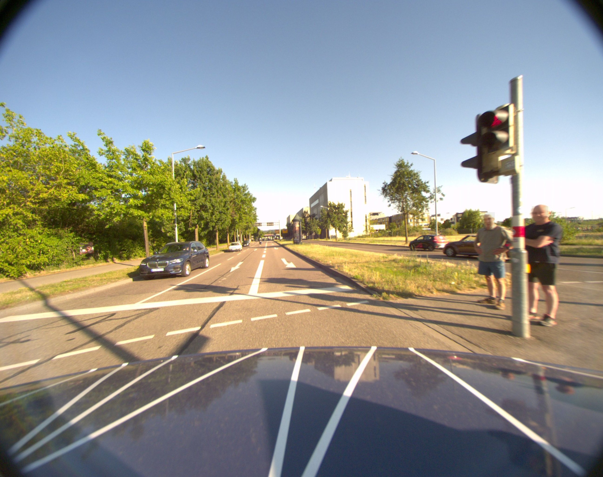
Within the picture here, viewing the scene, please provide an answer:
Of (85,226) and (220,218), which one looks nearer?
(85,226)

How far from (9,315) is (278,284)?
7.27 m

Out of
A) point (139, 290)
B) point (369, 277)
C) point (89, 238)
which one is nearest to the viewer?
point (369, 277)

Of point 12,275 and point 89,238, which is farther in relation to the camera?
point 89,238

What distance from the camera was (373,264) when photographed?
9.33 metres

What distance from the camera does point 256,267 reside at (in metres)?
13.1

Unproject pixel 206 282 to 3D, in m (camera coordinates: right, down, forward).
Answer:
(-4.05, 1.75, 8.92)

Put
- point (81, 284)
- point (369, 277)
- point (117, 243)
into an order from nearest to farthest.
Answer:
point (369, 277)
point (81, 284)
point (117, 243)

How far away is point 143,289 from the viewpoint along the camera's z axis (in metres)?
8.52

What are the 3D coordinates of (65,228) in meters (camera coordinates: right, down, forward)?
(-16.10, -0.82, 14.38)

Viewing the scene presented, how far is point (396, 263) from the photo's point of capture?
370 inches

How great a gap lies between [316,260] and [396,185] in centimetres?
1983

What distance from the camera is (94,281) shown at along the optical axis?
10.0 metres

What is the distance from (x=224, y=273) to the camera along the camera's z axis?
1131 centimetres

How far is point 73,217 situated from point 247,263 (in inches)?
486

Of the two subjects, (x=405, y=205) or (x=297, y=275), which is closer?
(x=297, y=275)

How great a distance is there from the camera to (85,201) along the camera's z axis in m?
12.4

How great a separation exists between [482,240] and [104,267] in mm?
21304

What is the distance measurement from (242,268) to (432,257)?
454 inches

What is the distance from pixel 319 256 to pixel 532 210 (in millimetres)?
10849

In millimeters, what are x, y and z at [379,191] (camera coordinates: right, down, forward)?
(10517, -6752, 29172)

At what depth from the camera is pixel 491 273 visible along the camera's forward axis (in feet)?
12.9

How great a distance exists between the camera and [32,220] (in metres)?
10.8
